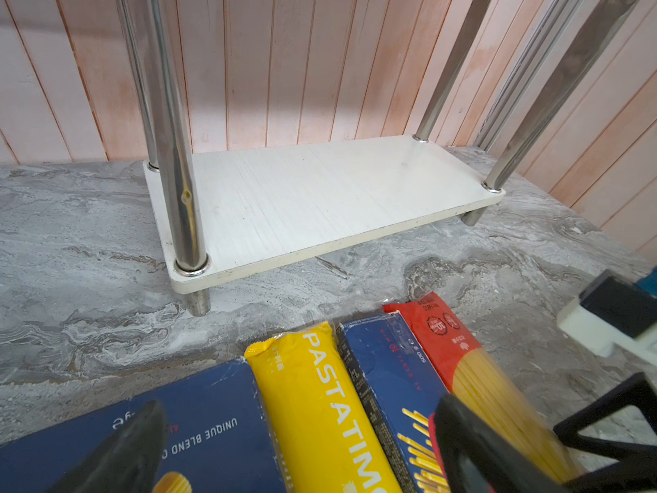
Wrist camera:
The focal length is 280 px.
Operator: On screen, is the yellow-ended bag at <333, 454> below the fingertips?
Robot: Yes.
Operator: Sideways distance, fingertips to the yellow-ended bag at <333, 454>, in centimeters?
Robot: The lateral move that lines the hand up with the yellow-ended bag at <333, 454> is 2.5 centimeters right.
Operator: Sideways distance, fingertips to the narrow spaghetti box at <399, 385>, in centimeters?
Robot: The lateral move that lines the hand up with the narrow spaghetti box at <399, 385> is 8.4 centimeters right.
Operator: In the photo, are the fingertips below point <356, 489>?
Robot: No.
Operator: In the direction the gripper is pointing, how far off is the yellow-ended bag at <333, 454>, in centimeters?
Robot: Depth-wise, along the approach, the yellow-ended bag at <333, 454> lies in front of the fingers by 5.4 centimeters.
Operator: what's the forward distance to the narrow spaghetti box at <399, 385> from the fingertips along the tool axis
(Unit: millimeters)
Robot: In the gripper's forward direction, the gap from the tips to the narrow spaghetti box at <399, 385> measures 96 millimeters.
